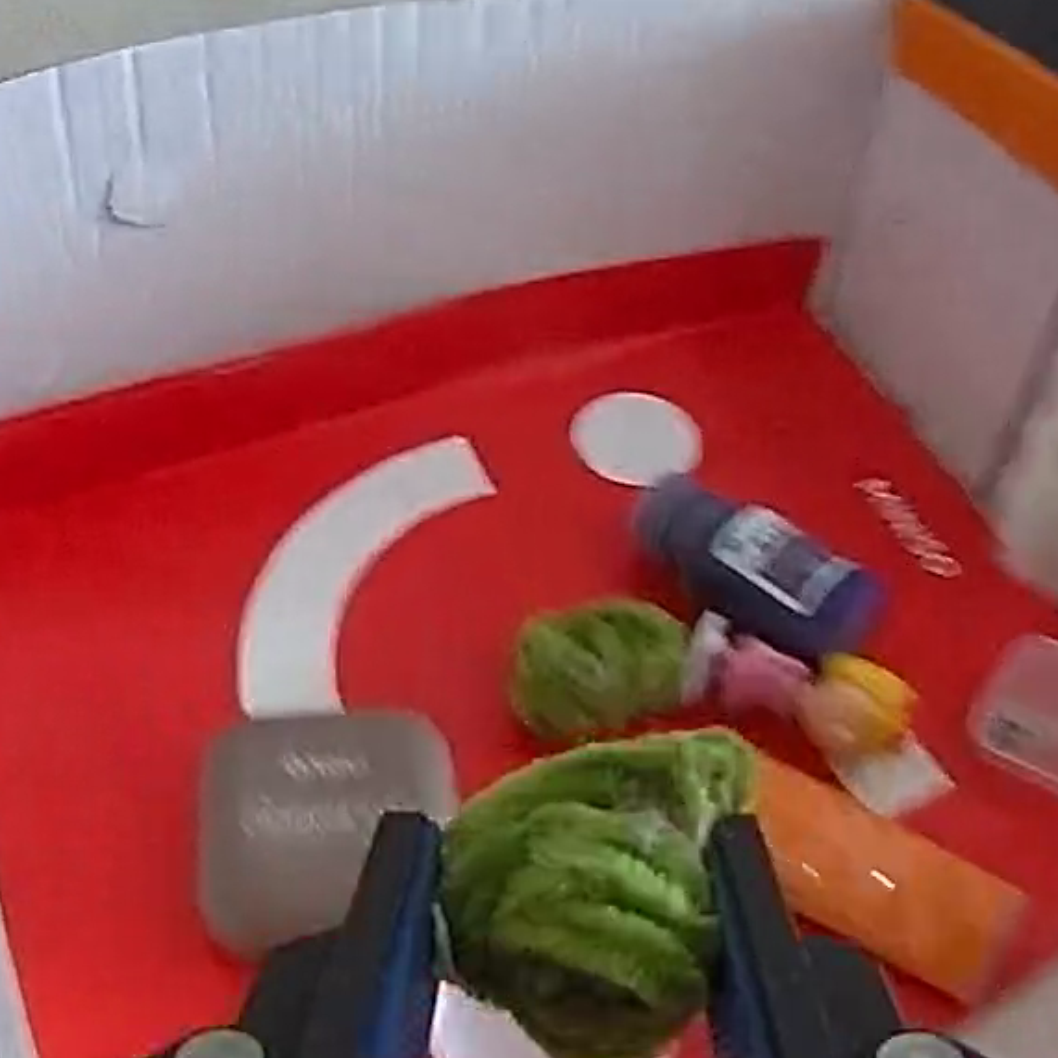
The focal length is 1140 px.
Side to side, the width of the green yarn ball near x=580, y=918 is about 0.028 meters.
The distance between the camera and the green yarn ball near x=580, y=918 comes out to 0.100 meters.
